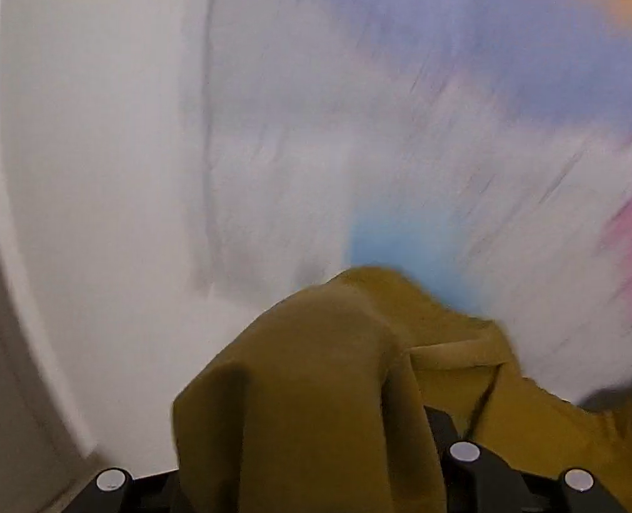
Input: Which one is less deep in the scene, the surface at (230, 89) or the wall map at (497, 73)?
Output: the wall map at (497, 73)
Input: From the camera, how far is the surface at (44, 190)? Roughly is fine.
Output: approximately 61 centimetres
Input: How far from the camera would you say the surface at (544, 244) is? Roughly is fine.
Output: approximately 23 centimetres
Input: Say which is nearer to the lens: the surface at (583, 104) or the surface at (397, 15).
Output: the surface at (583, 104)
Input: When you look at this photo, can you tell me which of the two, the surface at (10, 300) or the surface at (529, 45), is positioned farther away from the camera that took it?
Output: the surface at (10, 300)
